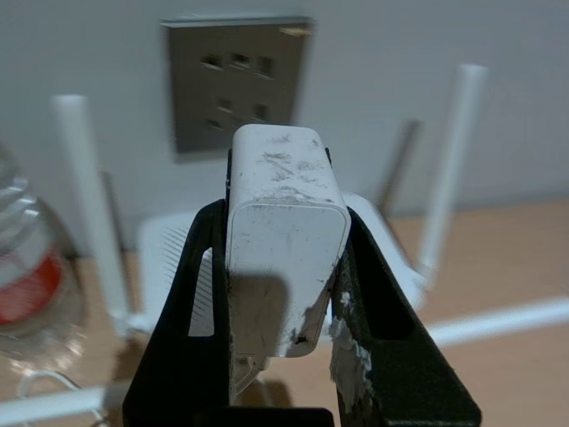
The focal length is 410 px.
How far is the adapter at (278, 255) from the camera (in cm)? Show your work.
Physical size: about 2.8 cm
Endpoints: (225, 252), (339, 259)
Apparent size = sqrt((339 - 225)^2 + (259 - 252)^2) = 114 px
Depth = focal length * physical size / apparent size = 410 * 2.8 / 114 = 10.1 cm
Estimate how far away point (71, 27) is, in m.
0.228
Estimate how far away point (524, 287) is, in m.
0.345
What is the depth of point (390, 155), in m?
0.369
